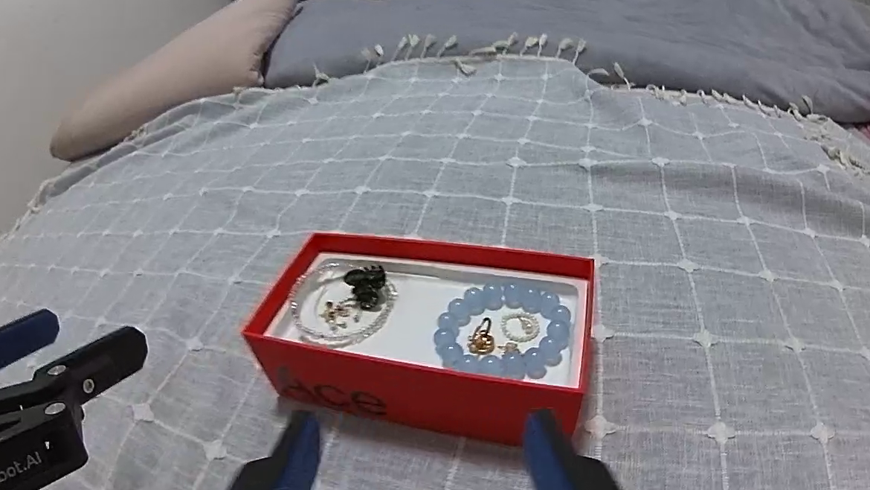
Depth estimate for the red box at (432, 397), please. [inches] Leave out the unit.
8.5
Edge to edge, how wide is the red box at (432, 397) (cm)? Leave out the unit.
10.6
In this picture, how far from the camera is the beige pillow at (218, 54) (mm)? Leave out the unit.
756
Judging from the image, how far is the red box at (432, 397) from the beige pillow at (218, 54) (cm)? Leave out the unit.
86.9
